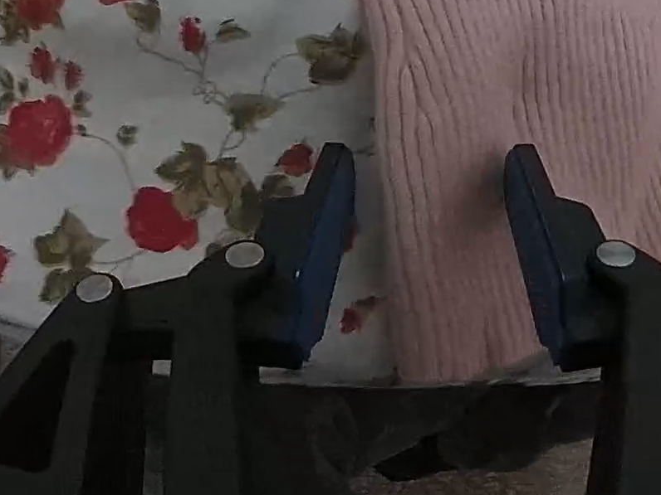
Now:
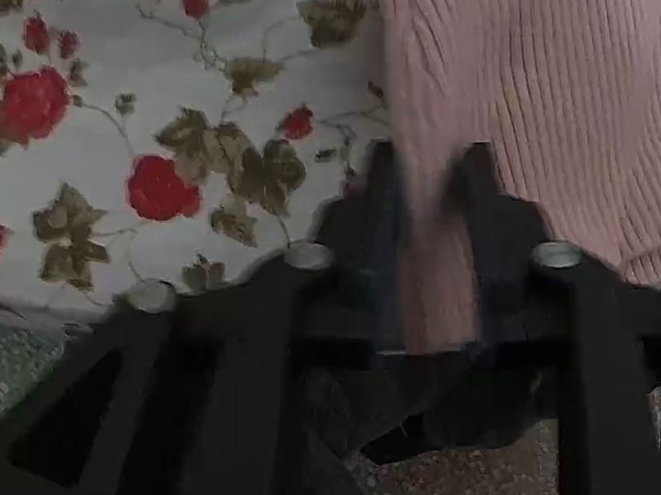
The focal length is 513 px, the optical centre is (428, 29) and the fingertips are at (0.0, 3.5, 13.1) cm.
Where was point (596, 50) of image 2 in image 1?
[611, 80]
